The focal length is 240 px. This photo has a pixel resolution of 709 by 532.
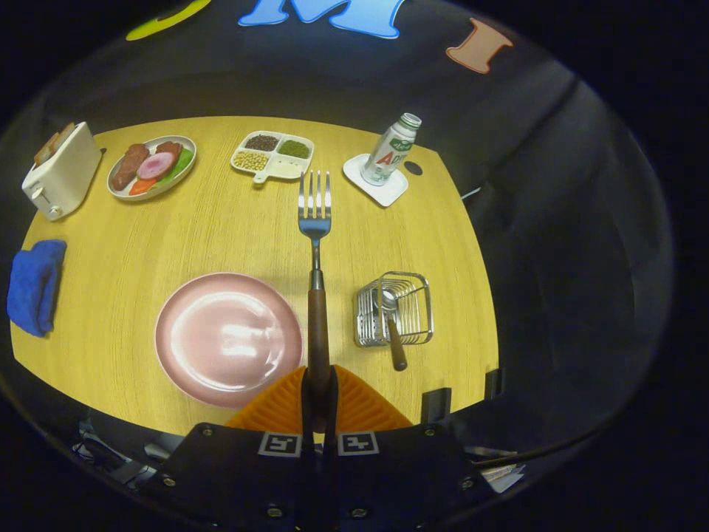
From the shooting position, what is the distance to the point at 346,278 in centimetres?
38.4

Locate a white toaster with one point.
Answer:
(60, 172)

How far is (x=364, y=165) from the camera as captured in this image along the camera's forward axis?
18.93 inches

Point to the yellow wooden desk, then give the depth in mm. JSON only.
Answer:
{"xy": [228, 222], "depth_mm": 345}

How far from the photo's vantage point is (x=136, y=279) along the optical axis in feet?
0.81

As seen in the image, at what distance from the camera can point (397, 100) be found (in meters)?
0.47

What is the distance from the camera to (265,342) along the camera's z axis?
0.947 ft

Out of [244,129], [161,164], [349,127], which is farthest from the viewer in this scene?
[349,127]

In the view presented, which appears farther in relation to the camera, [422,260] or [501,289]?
[501,289]

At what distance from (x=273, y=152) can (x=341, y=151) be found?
0.18 m

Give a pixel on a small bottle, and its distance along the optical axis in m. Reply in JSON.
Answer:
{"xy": [390, 149], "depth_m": 0.395}

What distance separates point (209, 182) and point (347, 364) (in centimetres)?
43.6

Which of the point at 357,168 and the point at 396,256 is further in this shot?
the point at 357,168

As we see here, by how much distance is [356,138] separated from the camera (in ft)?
1.86

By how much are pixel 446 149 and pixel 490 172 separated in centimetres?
17.6

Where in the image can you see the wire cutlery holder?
(394, 309)

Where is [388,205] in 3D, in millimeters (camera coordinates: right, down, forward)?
(72, -143, 478)

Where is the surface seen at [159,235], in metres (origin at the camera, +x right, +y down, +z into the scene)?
(-0.315, -0.061, 0.287)

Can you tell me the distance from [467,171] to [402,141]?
46.4 centimetres

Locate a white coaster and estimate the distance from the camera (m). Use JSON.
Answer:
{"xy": [377, 185], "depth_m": 0.494}

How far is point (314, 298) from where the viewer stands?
135mm

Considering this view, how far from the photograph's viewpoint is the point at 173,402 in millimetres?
198

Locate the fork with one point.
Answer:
(314, 258)
